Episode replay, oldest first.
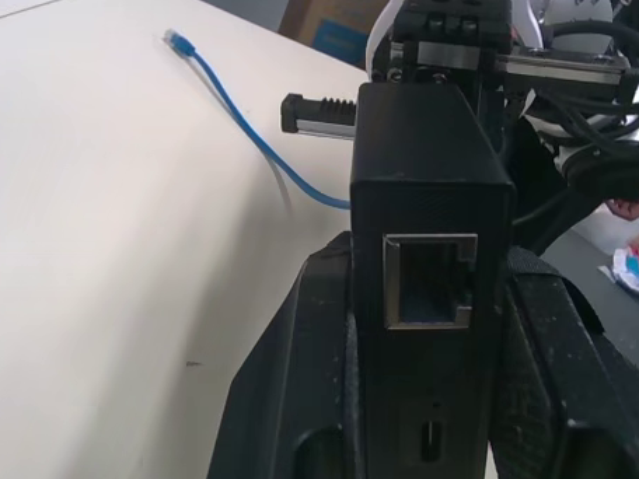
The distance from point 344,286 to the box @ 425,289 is 1.2 centimeters.
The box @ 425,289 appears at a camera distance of 7.3 centimeters.
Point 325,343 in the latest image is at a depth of 6.8 centimeters.
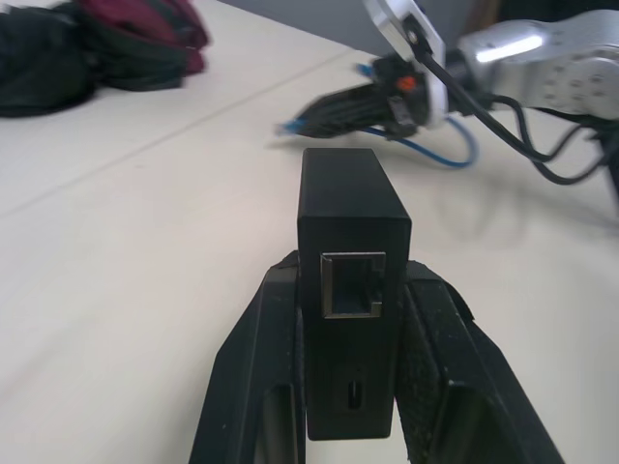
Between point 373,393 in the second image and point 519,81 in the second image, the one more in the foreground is point 373,393 in the second image.
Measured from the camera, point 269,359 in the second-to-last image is 7.0 centimeters away.
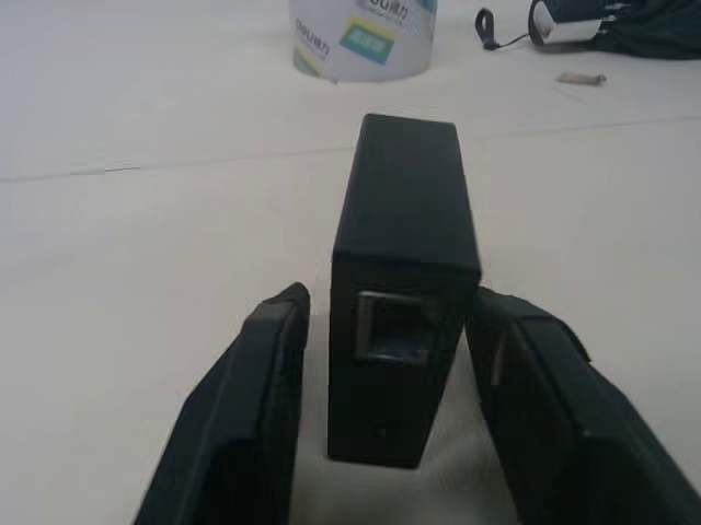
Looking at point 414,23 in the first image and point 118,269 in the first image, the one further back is point 118,269 in the first image.
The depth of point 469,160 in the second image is 38.7 centimeters.
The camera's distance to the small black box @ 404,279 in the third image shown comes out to 7.1 centimeters.
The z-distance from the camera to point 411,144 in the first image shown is 8.0 centimeters.
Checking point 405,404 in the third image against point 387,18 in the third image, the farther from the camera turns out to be point 387,18 in the third image.
